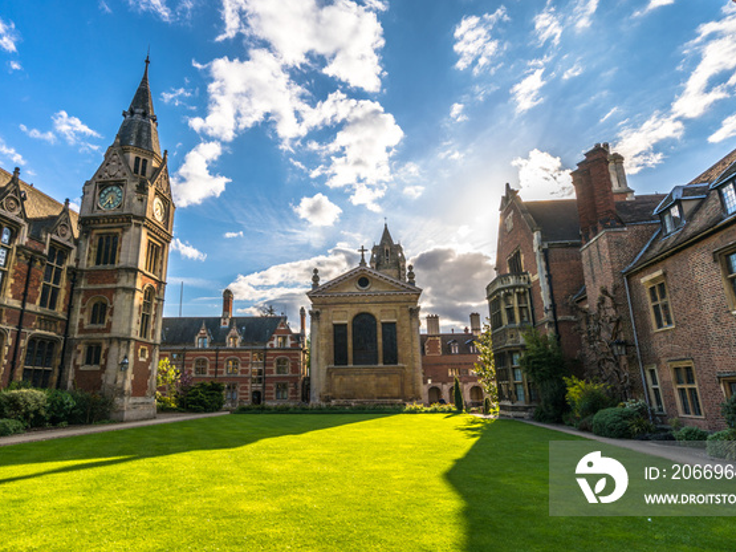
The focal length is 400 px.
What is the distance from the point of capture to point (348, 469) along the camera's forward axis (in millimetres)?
8420

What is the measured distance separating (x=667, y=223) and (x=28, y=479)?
2158 cm

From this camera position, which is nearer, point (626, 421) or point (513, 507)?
point (513, 507)

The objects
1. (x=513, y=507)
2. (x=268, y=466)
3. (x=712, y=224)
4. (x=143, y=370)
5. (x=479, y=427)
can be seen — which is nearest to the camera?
(x=513, y=507)

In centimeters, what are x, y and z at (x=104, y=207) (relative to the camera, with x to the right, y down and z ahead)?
(-1677, -430, 2443)

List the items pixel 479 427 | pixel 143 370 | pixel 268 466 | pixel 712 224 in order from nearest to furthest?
1. pixel 268 466
2. pixel 712 224
3. pixel 479 427
4. pixel 143 370

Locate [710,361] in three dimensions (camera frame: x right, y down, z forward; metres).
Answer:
(10.94, 2.78, 13.76)

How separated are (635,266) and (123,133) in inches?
1216

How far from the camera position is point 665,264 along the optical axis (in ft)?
51.8

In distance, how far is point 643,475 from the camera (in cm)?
829

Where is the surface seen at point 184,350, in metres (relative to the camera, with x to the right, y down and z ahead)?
(-23.98, 9.83, 50.66)

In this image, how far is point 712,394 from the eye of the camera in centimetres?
1367

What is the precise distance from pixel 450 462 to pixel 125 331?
68.1 feet

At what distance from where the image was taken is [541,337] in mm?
22499

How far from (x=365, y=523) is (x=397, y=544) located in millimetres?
780

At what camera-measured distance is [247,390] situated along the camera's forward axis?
49510 millimetres

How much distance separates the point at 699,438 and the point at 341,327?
30633 millimetres

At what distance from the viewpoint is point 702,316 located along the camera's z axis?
14.0m

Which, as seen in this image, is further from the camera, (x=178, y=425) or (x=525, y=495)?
(x=178, y=425)

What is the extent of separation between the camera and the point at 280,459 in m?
9.46

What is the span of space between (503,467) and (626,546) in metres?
4.26

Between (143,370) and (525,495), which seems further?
(143,370)

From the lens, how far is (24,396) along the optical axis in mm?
15628
